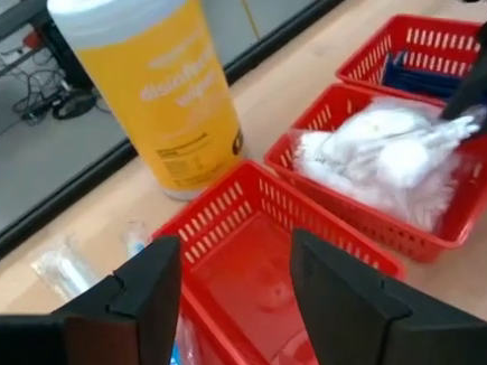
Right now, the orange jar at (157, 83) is 0.186 m from the gripper tips.
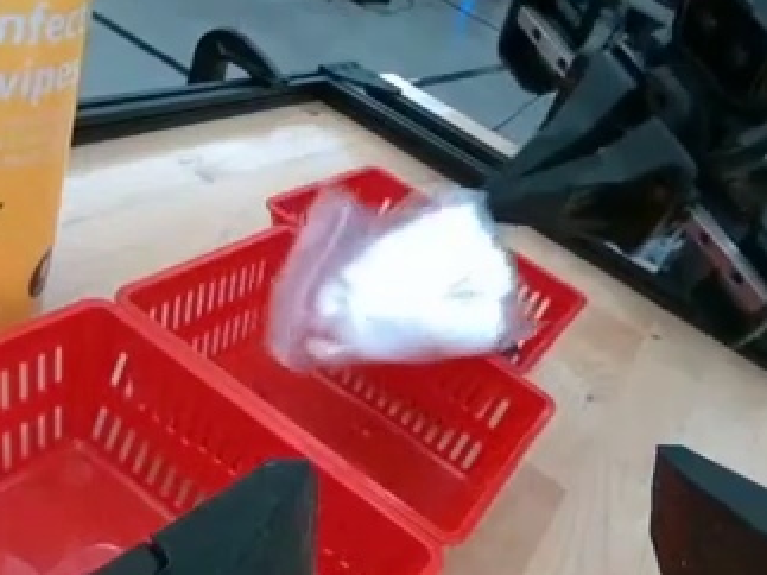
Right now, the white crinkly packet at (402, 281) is 0.186 m from the gripper tips.
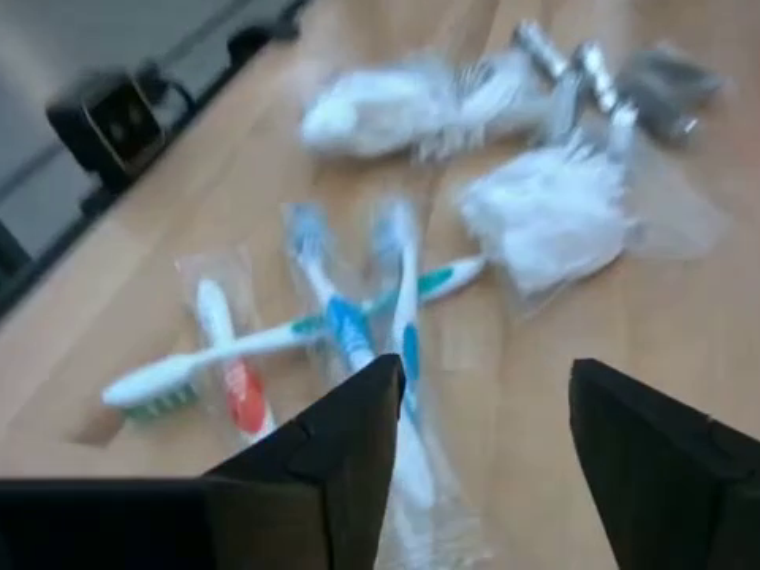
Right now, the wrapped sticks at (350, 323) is 0.101 m from the gripper tips.
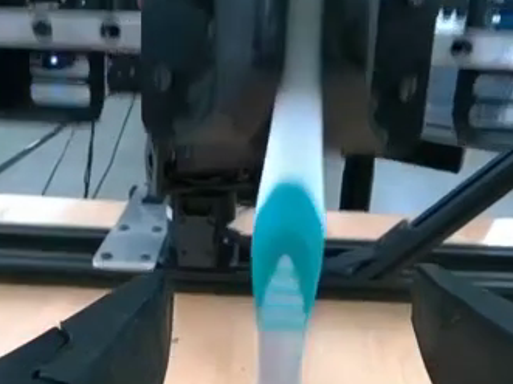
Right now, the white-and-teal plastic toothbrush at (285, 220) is 0.027 m from the gripper tips.
